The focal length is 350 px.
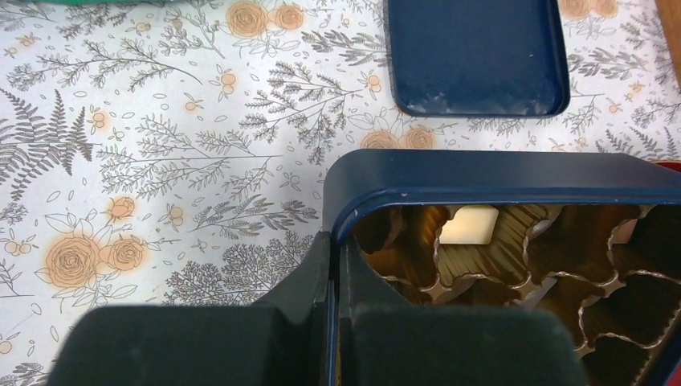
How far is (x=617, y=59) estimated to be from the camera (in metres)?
0.381

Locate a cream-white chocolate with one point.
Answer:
[470,226]

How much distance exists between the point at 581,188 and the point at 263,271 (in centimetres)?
24.0

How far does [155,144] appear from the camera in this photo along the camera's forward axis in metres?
0.303

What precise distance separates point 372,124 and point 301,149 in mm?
72

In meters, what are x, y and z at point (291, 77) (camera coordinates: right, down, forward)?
(-0.049, -0.113, 0.329)

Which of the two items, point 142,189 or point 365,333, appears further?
point 142,189

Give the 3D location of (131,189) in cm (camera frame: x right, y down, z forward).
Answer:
(-18.1, -0.6, 29.5)

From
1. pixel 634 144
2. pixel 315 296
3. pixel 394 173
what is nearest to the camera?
pixel 315 296

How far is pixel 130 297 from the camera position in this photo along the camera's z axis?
28.2 centimetres

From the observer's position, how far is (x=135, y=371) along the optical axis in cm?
3.0

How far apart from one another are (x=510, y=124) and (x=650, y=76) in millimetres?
186

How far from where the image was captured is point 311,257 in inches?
4.38

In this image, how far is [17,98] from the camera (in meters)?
0.294

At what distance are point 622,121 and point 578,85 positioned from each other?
0.062m

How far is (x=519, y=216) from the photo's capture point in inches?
6.67

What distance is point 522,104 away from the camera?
1.162 ft

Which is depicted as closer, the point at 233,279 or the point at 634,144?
the point at 233,279
